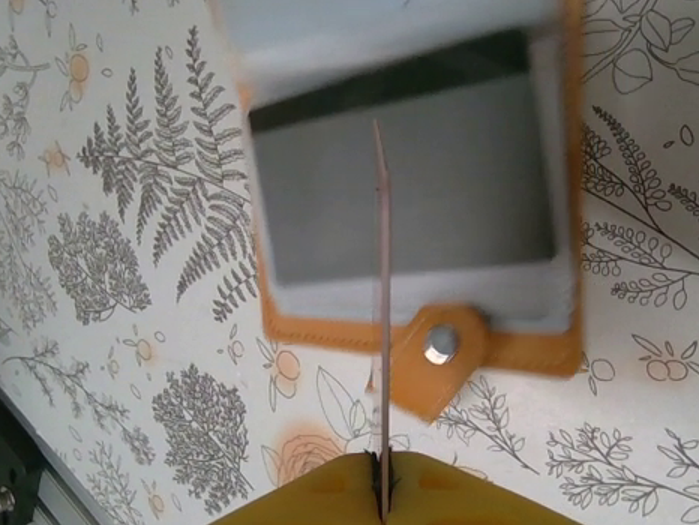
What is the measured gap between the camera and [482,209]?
15.4cm

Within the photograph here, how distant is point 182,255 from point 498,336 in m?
0.130

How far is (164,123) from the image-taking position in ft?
0.734

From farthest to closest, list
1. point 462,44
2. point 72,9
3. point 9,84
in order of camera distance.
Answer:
point 9,84, point 72,9, point 462,44

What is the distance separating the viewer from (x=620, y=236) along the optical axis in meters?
0.137

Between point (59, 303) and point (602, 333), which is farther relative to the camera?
point (59, 303)

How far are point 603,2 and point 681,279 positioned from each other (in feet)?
0.218

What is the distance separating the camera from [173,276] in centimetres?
23.5

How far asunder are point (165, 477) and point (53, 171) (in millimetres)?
147

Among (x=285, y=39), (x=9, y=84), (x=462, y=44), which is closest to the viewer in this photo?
(x=462, y=44)

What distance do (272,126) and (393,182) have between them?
0.167 ft

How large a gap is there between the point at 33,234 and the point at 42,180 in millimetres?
29

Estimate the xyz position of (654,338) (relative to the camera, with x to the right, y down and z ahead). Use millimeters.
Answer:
(73, 18, 136)

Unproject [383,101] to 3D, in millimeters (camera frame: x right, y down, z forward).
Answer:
(10, -46, 167)

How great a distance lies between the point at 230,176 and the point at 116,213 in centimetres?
7.1

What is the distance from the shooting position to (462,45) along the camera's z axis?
0.152 meters

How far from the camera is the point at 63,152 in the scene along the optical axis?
0.265 meters

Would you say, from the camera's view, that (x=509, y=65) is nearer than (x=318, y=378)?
Yes

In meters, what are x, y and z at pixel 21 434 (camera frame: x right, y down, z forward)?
(-0.180, 0.094, 0.327)

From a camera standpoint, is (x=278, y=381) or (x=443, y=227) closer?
(x=443, y=227)

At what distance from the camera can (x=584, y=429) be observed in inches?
5.86

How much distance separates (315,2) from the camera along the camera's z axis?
17.6 cm

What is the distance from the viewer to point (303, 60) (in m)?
0.182
